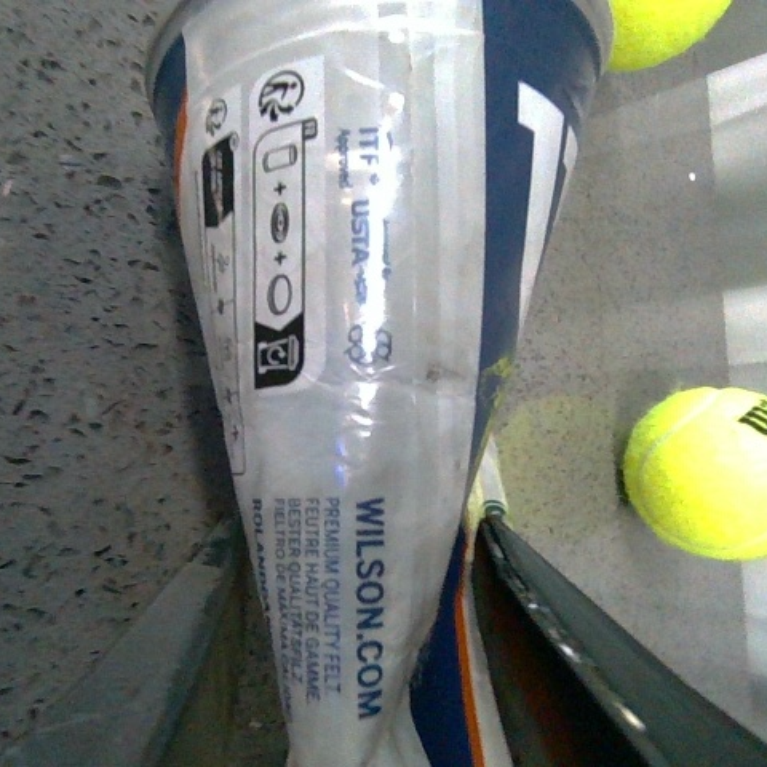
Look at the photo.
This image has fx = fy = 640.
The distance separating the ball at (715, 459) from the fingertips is 0.189 meters.
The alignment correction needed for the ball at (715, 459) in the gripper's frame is 0.141 meters right and 0.064 meters down.
